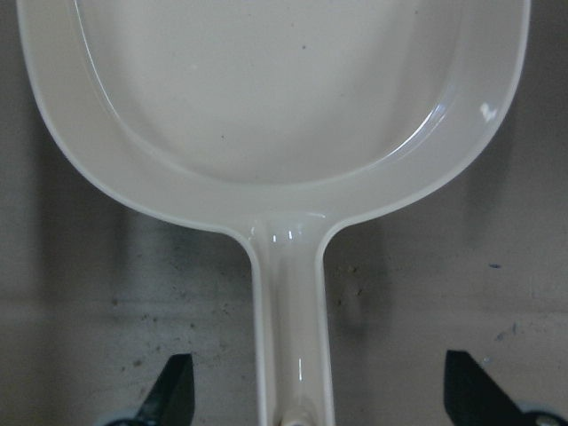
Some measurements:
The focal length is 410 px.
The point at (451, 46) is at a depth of 214 millimeters.
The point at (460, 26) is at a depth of 212 millimeters.
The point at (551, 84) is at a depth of 218 millimeters.
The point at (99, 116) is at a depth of 213 millimeters.
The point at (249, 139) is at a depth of 224 millimeters.
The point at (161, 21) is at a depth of 214 millimeters.
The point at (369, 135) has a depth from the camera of 223 millimeters.
